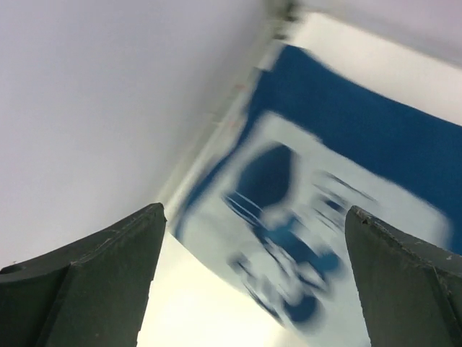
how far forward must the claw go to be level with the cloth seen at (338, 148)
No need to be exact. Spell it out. One hundred eleven millimetres.
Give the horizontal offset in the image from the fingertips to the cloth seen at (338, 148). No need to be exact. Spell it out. Right by seventy-six millimetres.
